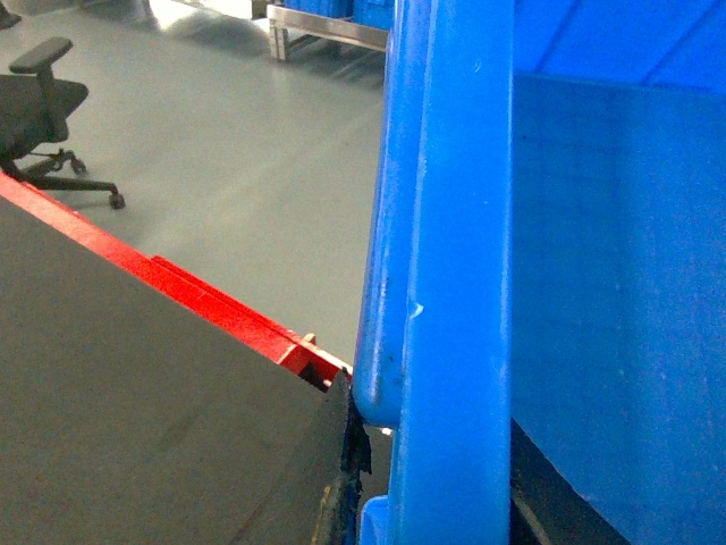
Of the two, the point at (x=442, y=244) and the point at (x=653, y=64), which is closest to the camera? the point at (x=442, y=244)
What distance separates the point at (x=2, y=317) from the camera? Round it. approx. 46 centimeters
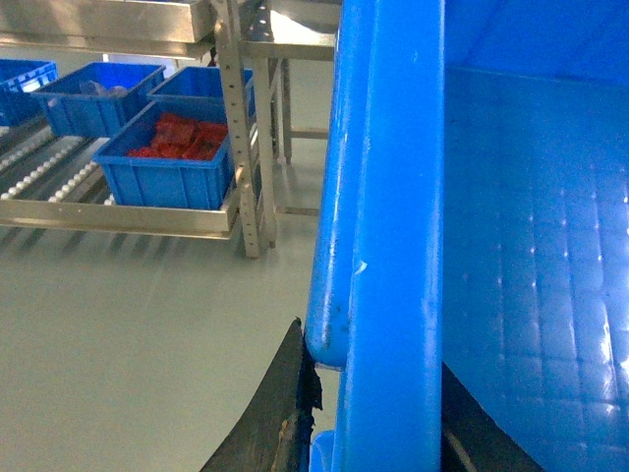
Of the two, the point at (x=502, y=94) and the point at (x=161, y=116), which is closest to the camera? the point at (x=502, y=94)
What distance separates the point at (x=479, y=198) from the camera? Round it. approx. 25 centimeters
